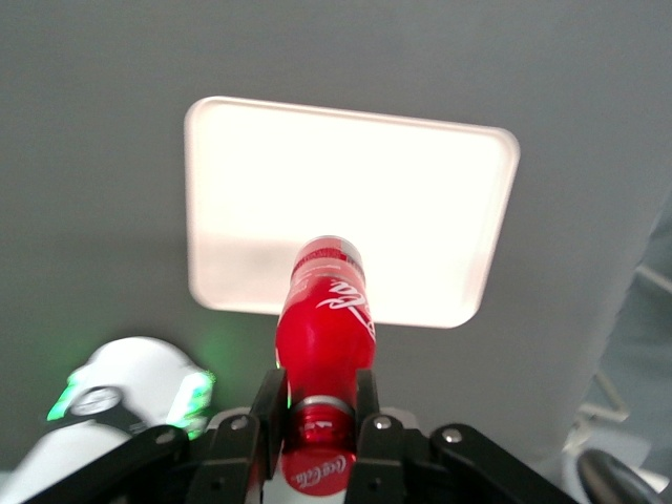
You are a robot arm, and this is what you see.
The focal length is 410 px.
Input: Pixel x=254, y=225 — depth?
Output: 50.4 centimeters
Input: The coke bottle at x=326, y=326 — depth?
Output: 18.0 centimeters
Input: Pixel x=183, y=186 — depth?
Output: 48.1 centimeters
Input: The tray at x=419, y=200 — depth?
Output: 50.3 centimeters
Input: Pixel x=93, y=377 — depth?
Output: 52.3 centimeters
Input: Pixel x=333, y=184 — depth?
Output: 48.9 centimeters
